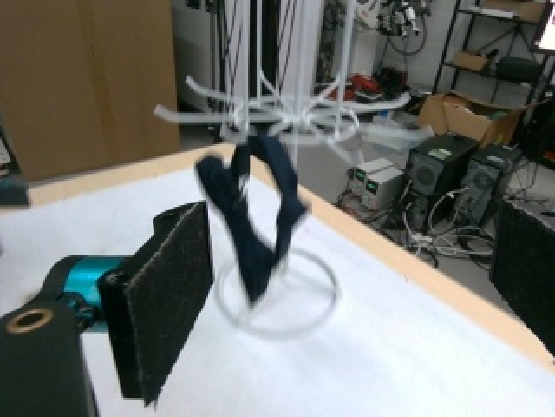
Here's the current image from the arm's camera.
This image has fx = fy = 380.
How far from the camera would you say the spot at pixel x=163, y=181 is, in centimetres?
61.2 cm

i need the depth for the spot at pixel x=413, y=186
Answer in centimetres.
166.3 cm

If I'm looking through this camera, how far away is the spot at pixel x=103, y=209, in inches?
21.2 in

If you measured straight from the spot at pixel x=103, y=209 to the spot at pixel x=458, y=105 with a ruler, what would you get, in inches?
102.4 in

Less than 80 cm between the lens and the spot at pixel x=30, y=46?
no

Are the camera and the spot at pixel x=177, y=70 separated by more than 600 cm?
no

